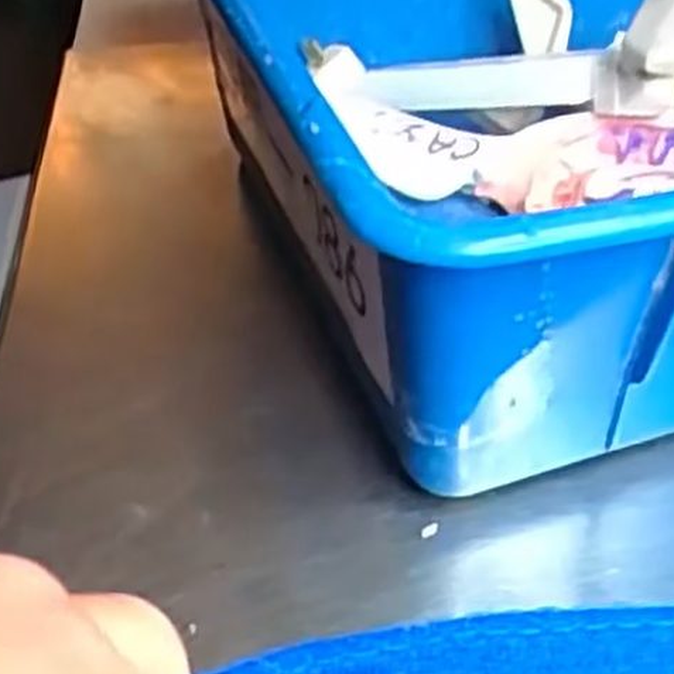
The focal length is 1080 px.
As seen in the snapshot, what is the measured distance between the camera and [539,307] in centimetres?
15.0

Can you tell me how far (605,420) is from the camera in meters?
0.18

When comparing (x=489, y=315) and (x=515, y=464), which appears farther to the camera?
(x=515, y=464)

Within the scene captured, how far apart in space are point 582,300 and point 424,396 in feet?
0.09

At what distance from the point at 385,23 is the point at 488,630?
0.546 feet

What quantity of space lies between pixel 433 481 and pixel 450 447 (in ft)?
0.04

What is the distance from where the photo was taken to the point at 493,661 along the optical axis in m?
0.17

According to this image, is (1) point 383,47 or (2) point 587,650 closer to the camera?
(2) point 587,650

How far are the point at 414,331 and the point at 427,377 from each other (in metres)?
0.01

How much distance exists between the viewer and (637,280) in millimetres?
154

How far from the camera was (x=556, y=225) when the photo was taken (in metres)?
0.13

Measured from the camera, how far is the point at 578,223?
13.4cm

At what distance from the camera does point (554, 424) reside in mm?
175

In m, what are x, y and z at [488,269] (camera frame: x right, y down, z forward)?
(0.020, -0.009, 0.141)

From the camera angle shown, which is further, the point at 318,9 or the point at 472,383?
the point at 318,9

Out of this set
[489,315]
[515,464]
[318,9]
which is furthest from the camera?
[318,9]

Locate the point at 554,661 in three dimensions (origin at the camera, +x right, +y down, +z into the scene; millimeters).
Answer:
(34, 51, 164)

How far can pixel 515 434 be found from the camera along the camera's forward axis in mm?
173

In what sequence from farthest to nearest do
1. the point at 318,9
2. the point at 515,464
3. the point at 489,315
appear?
the point at 318,9
the point at 515,464
the point at 489,315

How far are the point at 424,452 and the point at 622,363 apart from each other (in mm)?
35

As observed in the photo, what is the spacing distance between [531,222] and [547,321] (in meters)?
0.02

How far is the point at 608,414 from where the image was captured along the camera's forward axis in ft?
0.58

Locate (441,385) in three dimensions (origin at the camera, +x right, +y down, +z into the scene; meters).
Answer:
(0.016, 0.007, 0.162)
